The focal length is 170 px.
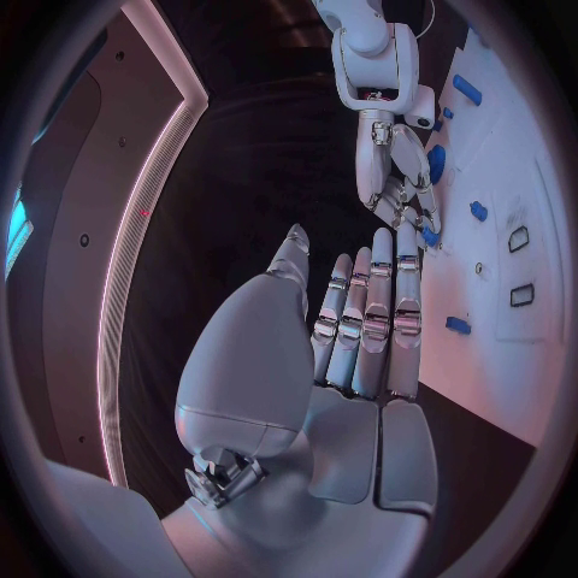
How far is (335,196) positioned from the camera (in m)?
0.56

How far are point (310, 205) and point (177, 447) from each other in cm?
109.8

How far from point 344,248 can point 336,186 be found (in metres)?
0.21

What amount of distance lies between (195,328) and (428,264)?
78.2cm

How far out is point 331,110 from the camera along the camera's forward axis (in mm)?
629

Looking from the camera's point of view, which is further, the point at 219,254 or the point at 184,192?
the point at 184,192

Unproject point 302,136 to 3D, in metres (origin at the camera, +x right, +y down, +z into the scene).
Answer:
(0.052, -0.581, 0.646)

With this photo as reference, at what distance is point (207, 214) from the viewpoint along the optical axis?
2.384 ft

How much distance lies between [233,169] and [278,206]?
37.4 cm

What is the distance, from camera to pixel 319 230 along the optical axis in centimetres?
55.2

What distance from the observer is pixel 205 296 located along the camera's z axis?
643 mm

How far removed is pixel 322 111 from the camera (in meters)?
0.64

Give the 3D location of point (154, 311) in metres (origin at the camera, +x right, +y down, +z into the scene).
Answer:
(-0.782, 0.097, 0.738)

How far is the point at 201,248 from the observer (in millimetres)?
697

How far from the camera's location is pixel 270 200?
63.1 cm

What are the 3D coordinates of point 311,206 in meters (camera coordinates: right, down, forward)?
(0.072, -0.248, 0.576)

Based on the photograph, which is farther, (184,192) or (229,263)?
(184,192)

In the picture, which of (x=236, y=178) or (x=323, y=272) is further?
(x=236, y=178)

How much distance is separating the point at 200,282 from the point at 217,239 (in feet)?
0.57

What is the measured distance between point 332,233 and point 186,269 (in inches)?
27.04

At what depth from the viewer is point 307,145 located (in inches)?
24.75
